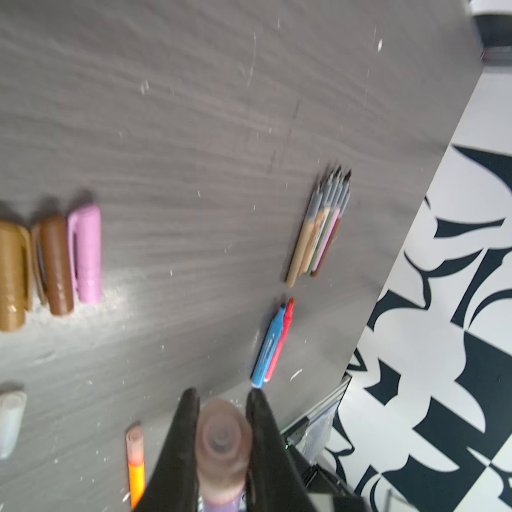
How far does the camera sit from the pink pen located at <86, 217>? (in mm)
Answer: Roughly 159 millimeters
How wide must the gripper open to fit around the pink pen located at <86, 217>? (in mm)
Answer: Roughly 17 millimeters
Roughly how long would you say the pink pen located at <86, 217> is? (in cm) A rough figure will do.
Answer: Roughly 6 centimeters
